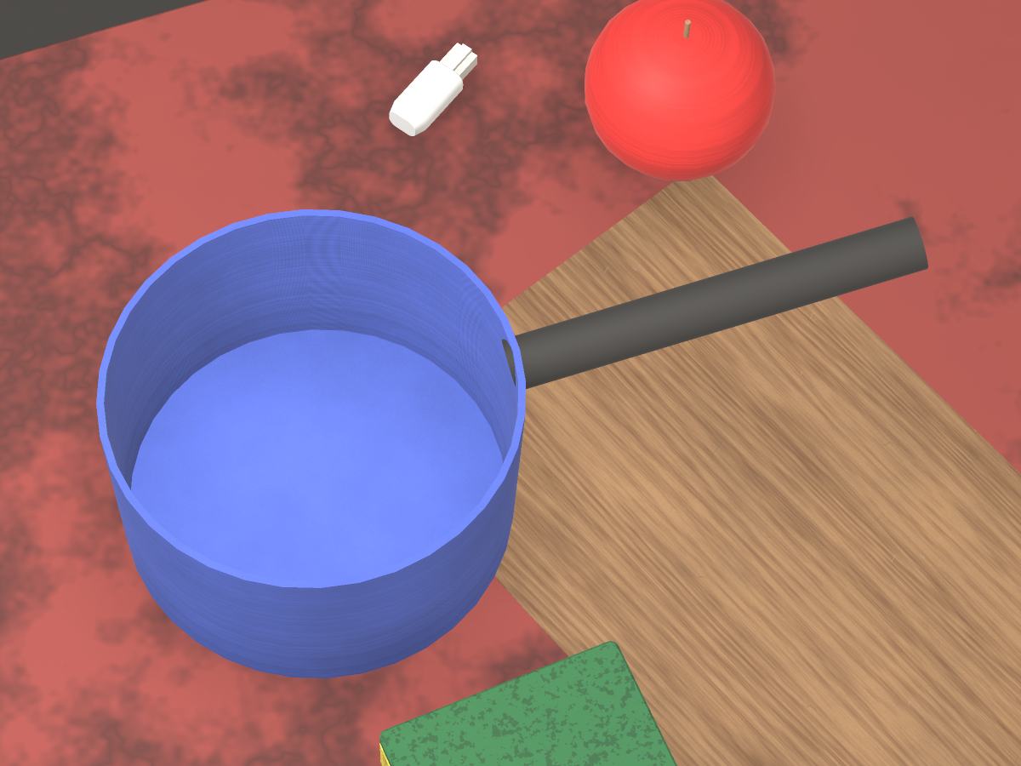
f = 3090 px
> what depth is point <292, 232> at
1.27 meters
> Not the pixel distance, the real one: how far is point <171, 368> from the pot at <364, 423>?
0.09 meters
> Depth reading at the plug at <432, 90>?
1.39 meters
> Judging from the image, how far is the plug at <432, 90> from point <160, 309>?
0.19 meters
